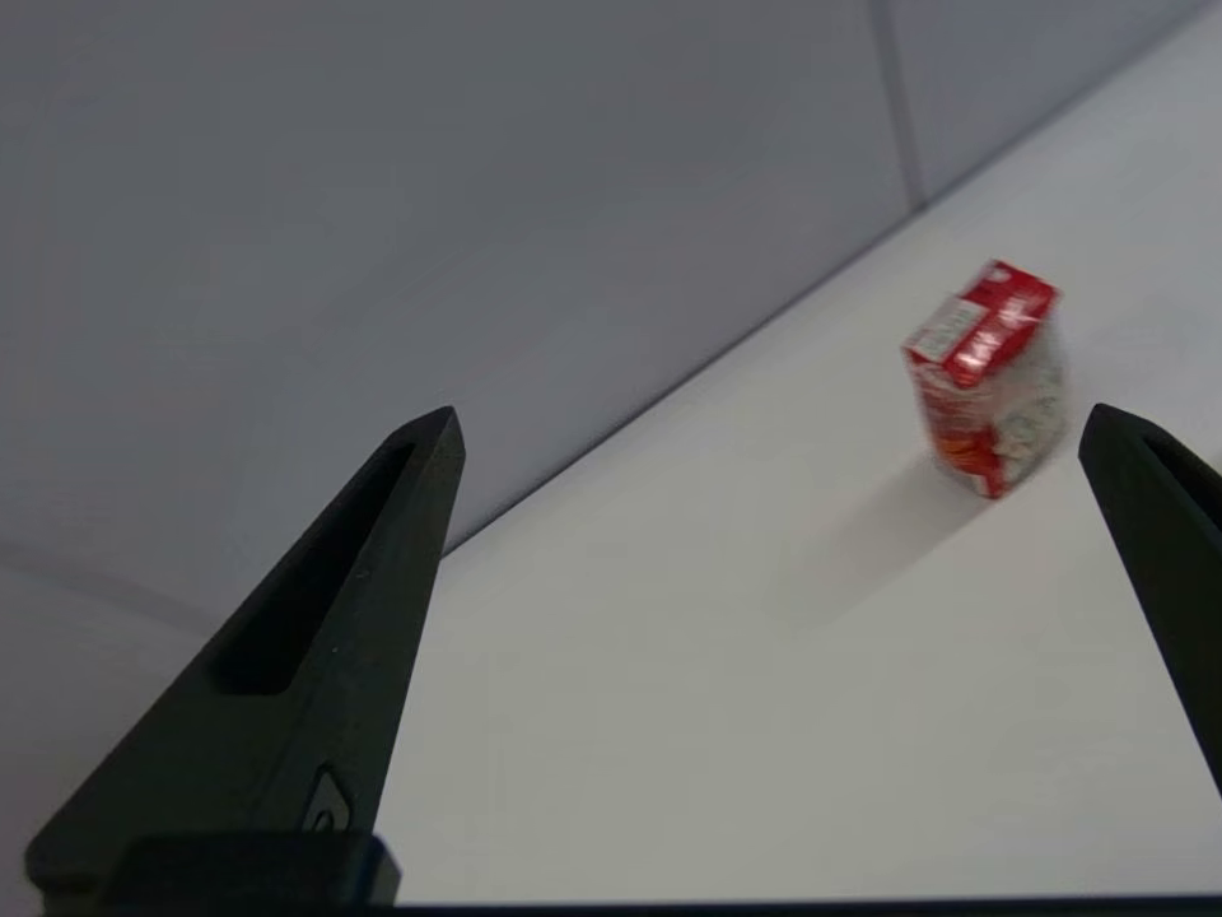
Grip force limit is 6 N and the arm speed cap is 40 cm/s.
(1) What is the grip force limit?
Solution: 6 N
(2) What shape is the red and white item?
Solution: It is a small rectangular box.
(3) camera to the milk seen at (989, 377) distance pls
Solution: 27.8 centimeters
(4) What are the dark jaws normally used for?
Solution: Gripping and picking up objects
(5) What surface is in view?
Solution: A plain white surface
